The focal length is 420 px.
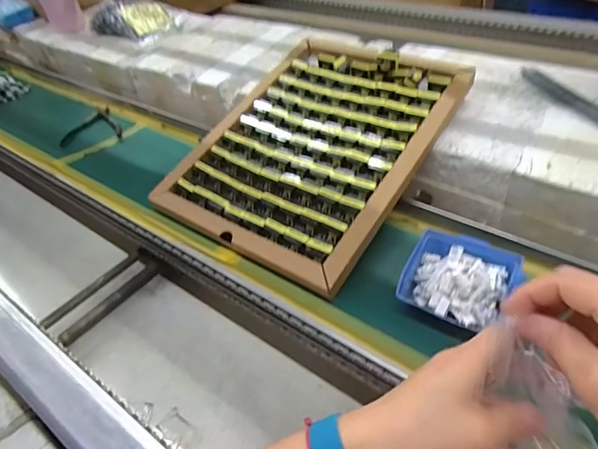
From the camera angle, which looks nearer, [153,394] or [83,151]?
[153,394]

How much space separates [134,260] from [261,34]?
1.898 ft

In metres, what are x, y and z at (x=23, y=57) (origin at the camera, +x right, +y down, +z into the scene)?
(-0.777, -0.470, 1.183)

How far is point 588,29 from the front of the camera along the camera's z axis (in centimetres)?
95.8

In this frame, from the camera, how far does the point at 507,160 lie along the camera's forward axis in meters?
0.507

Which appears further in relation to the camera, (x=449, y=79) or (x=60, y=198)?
(x=60, y=198)

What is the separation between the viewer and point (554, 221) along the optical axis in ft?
1.621

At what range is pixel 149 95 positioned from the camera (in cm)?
89.9

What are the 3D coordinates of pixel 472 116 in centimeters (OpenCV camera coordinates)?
(24.1, -15.0, 58.3)

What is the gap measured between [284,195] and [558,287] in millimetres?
354

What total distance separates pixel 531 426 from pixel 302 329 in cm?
23.5

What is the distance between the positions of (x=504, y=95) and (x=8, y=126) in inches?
36.31

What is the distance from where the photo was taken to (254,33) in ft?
3.089

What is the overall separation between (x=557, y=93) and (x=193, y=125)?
60.4cm

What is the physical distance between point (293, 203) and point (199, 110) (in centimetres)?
41.2

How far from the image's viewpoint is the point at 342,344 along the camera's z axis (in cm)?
42.2

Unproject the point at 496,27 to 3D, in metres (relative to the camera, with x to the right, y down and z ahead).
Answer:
(0.502, -0.502, 1.070)

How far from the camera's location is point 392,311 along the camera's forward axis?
43.5 centimetres

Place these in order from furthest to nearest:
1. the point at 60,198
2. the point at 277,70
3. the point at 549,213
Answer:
the point at 60,198, the point at 277,70, the point at 549,213

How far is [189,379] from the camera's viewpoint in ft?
1.725

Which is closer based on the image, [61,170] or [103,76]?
[61,170]

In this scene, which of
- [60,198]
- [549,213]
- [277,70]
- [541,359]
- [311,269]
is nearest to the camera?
[541,359]

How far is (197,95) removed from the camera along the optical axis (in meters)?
0.801
